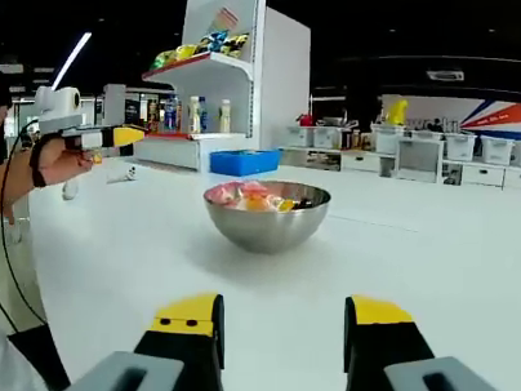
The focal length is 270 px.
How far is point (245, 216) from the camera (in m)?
0.335
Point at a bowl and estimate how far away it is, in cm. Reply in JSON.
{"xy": [258, 232], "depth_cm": 34.7}
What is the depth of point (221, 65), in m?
1.197
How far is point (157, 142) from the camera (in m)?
1.313
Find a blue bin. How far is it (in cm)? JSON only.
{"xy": [232, 161], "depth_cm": 108.8}
